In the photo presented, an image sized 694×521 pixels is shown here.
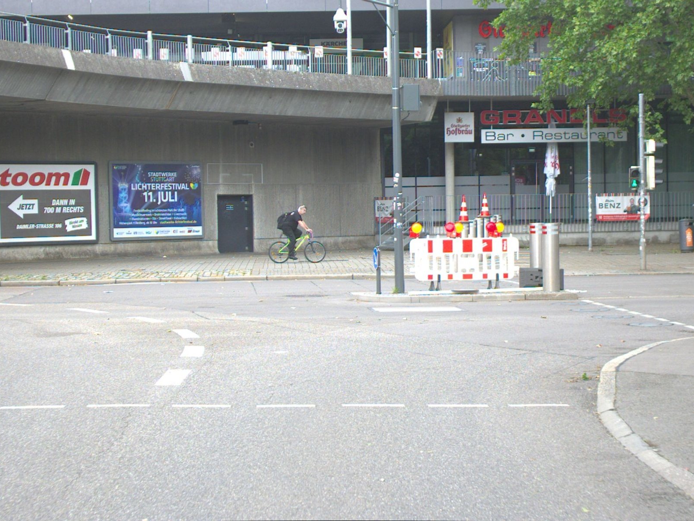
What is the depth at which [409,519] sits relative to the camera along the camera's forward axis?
780cm

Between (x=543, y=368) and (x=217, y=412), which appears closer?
(x=217, y=412)

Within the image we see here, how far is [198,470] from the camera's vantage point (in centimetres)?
936

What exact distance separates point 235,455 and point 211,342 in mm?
9060

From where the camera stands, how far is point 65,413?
12.0 meters

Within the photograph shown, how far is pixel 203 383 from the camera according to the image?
46.6 ft

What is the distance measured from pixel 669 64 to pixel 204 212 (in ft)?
56.7

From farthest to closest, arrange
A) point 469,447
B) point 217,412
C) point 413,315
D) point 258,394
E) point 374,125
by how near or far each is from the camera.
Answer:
1. point 374,125
2. point 413,315
3. point 258,394
4. point 217,412
5. point 469,447

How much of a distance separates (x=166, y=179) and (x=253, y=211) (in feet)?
13.3

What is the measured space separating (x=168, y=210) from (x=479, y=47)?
20.3 m

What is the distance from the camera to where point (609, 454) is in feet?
32.7

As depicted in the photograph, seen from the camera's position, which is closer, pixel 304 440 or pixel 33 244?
pixel 304 440

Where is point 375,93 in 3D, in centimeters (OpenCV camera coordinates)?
(98, -574, 5134)

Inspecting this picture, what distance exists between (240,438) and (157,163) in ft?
138

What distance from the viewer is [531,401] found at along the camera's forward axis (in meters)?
13.0

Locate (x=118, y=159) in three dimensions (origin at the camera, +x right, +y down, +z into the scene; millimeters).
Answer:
(-7873, -3461, 51152)

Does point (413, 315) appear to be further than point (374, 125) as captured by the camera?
No

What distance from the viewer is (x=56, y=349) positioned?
1838 centimetres

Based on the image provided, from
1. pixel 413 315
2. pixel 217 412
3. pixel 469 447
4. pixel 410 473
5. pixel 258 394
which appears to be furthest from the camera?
pixel 413 315

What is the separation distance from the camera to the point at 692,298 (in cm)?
2800

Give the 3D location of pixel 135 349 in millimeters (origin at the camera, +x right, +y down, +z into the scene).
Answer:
(-2581, 1076, 18142)

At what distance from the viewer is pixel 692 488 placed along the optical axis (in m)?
8.68

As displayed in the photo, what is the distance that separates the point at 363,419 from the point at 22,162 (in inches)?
1530
